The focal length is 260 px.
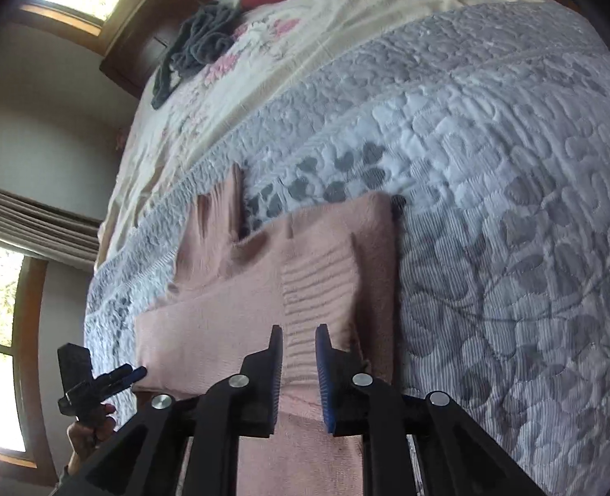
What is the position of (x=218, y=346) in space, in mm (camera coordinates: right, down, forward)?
(-97, 109, 257)

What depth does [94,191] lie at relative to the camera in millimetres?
1304

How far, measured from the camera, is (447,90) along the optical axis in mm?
147

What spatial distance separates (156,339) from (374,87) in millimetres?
477

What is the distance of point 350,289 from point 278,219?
4.57 inches

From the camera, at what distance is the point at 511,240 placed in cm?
11.4

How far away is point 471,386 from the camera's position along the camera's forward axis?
104mm

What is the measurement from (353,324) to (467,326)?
69 mm

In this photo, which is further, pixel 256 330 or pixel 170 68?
pixel 170 68

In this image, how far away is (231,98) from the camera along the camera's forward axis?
0.473 m

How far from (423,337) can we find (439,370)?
23 millimetres

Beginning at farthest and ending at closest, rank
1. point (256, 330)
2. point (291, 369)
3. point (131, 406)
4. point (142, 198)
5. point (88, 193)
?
point (88, 193), point (142, 198), point (131, 406), point (256, 330), point (291, 369)

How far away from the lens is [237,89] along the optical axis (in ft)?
1.541

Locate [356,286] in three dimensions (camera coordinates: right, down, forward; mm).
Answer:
(32, 23, 152)

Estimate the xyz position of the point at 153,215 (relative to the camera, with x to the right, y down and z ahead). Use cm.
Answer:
(-34.8, -8.1, 50.9)

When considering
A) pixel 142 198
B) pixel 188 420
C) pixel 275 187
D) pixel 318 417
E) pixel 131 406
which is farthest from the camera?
pixel 142 198

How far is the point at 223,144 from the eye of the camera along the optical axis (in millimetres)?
403

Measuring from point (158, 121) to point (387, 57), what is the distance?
948 mm

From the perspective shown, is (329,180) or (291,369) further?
(329,180)

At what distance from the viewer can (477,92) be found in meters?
0.132

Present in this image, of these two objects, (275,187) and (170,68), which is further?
(170,68)

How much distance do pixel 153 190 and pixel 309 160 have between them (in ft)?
1.762

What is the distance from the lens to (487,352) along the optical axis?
10.6cm
